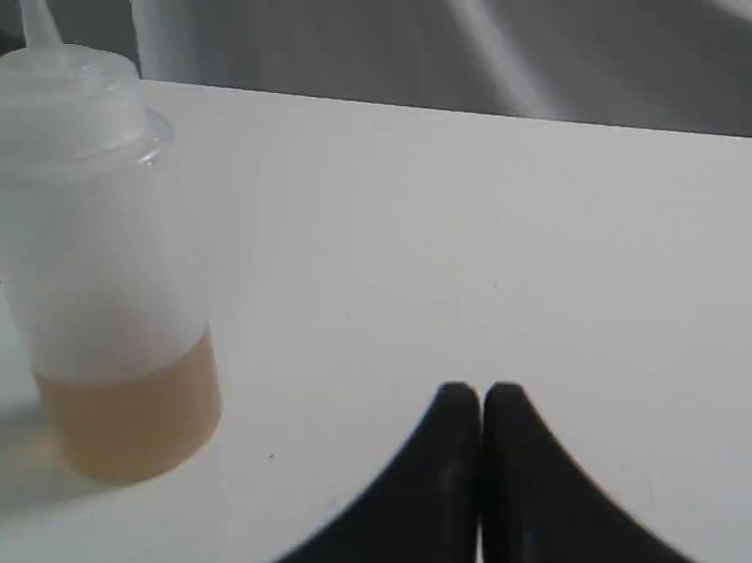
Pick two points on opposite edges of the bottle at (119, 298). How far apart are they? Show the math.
Real size ≈ 17.9 cm
Edges: (28, 46), (179, 465)
Size in pixels = sqrt((179 - 28)^2 + (465 - 46)^2) = 445 px
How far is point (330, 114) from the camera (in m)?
0.661
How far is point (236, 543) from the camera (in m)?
0.304
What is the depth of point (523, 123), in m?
0.670
